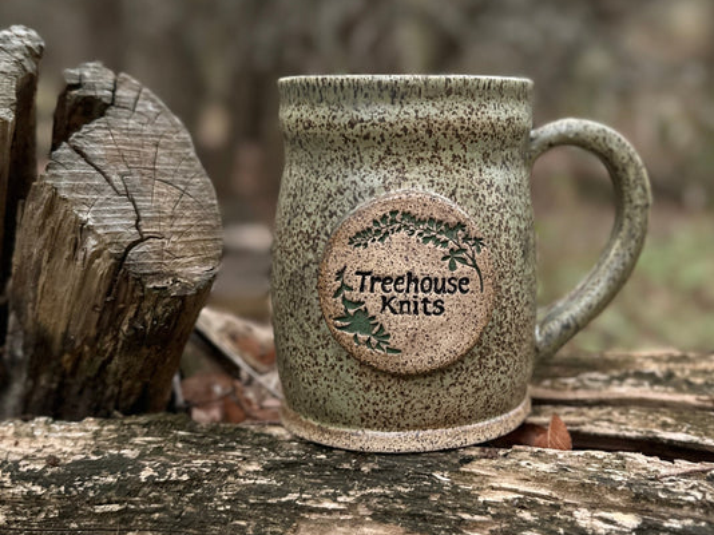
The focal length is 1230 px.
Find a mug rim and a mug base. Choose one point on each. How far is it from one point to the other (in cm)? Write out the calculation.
Mug rim: pixel (404, 78), depth ≈ 38.3 cm
Mug base: pixel (407, 438), depth ≈ 40.3 cm
Difference in the image plane ≈ 11.4 cm
Depth difference = 40.3 - 38.3 = 2.0 cm
Total distance = sqrt(difference in the image plane^2 + depth difference^2) = sqrt(11.4^2 + 2.0^2) = 11.6 cm
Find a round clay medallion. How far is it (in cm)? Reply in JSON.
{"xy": [407, 282], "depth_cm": 39.0}
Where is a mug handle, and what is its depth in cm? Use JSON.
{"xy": [618, 238], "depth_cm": 44.0}
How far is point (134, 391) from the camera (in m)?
0.436
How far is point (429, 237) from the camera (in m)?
0.389
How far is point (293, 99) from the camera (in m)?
0.398
